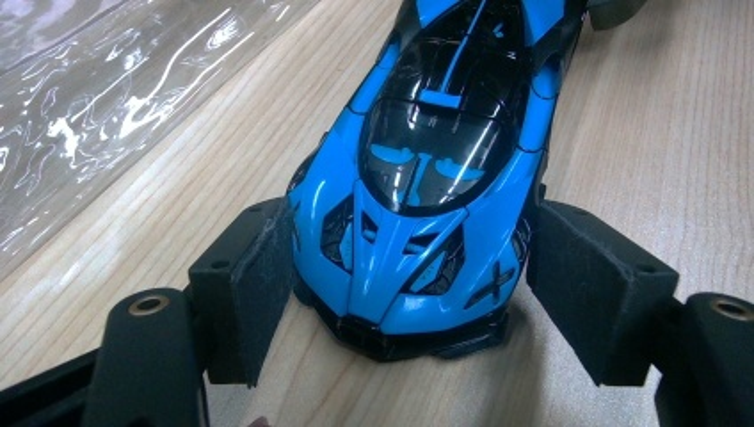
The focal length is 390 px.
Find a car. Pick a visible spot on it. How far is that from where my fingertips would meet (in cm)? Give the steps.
Where the fingertips would meet: at (410, 239), depth ≈ 11.4 cm
Car: at (415, 193), depth ≈ 10.5 cm
Ahead = object depth - fingertip depth = 10.5 - 11.4 = -0.9 cm
Right of the fingertips ≈ 0.1 cm
Down from the fingertips ≈ -1.3 cm
Distance = sqrt(ahead^2 + right^2 + down^2) = sqrt((-0.9)^2 + 0.1^2 + (-1.3)^2) = 1.6 cm
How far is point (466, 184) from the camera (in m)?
0.105
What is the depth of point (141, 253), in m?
0.132
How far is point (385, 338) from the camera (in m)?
0.096
